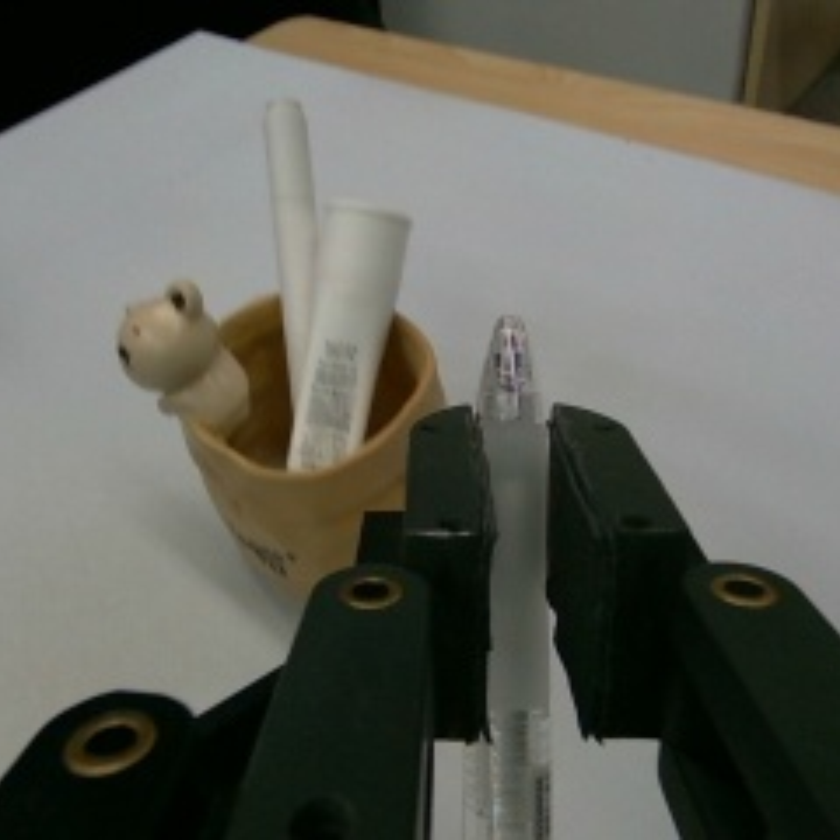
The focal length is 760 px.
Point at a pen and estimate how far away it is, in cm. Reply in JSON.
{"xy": [512, 421], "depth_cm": 9.5}
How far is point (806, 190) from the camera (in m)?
0.36
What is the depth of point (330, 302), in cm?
20.7
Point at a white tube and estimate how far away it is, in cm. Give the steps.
Pixel: (362, 243)
Opposite edges: (311, 333), (384, 345)
Apparent size = √((384 - 311)² + (345 - 333)²) = 74 px
Physical size ≈ 2.0 cm
Depth = focal length · physical size / apparent size = 760 · 2.0 / 74 = 20.5 cm
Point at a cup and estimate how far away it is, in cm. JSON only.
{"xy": [292, 512], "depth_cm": 19.5}
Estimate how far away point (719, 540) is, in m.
0.24
